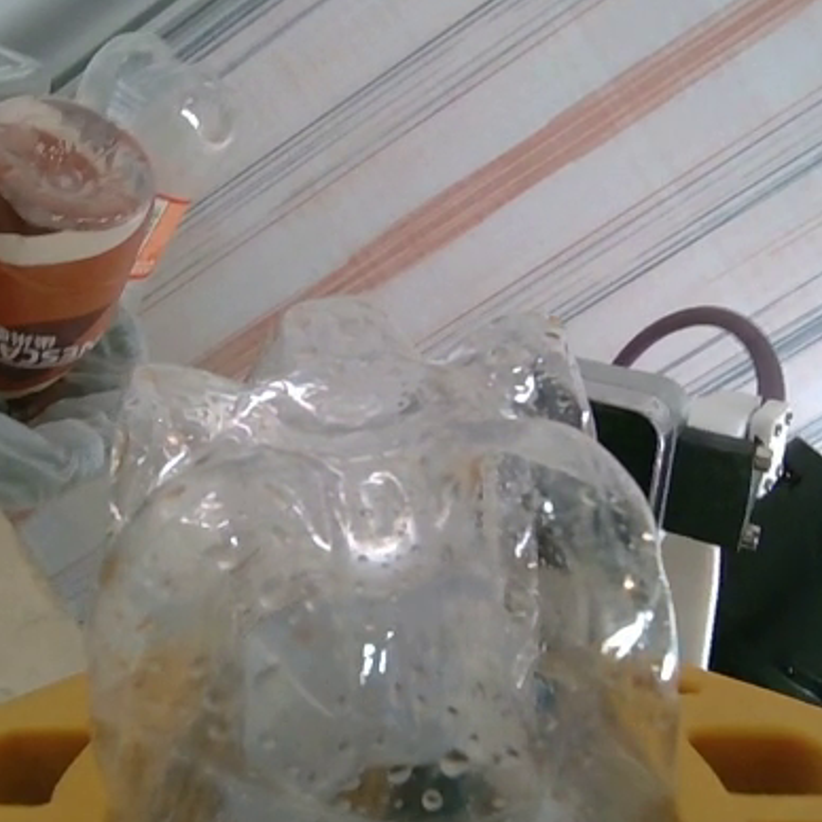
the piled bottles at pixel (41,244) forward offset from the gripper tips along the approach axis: 167 mm
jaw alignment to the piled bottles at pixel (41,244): 106 mm left / 0 mm up
